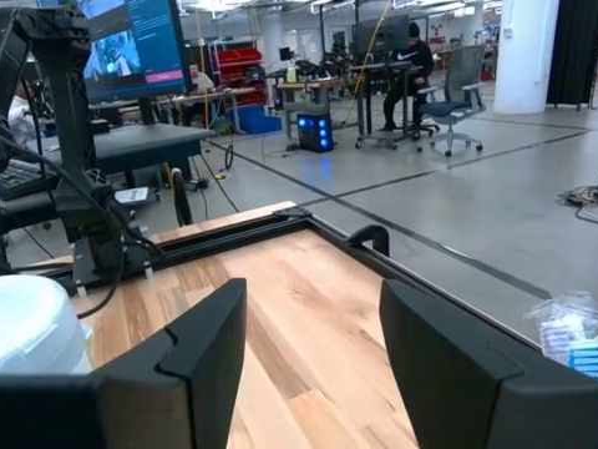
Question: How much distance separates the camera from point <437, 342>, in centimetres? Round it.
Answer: 8 cm.

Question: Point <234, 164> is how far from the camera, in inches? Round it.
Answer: 196 in.

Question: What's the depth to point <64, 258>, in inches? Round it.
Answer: 29 in.

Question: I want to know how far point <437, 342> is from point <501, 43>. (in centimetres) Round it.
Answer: 654 cm.

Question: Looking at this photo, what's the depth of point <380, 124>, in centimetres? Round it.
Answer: 551 cm.

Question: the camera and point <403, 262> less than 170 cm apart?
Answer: No.

